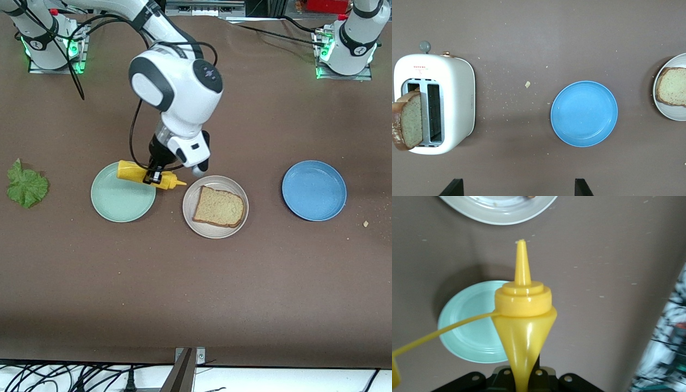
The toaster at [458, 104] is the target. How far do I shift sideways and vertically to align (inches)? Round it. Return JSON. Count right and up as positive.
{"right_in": -6, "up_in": 2}

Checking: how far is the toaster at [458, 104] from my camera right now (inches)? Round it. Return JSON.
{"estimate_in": 17}

